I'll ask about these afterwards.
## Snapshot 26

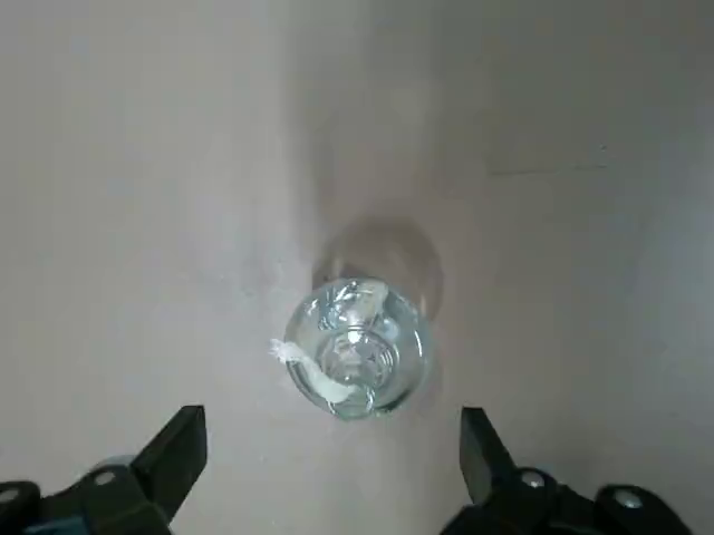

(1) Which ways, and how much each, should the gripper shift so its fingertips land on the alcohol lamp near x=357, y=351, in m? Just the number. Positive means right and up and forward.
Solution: [0.007, 0.007, 0.052]
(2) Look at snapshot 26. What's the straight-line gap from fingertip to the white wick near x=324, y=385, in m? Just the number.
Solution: 0.029
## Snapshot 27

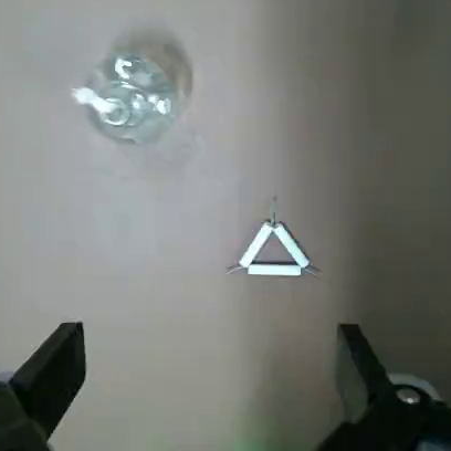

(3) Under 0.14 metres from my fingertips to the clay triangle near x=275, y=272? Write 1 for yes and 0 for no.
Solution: 0
